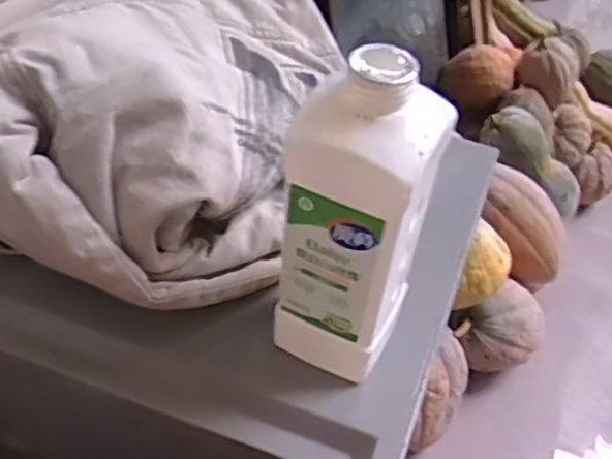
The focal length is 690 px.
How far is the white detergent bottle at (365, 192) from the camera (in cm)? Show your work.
Opposite edges: (398, 48), (301, 361)
Physical size ≈ 20.5 cm
Size in the image = √((398 − 301)² + (361 − 48)²) = 328 px
Depth = focal length × physical size / size in the image = 690 × 20.5 / 328 = 43.1 cm
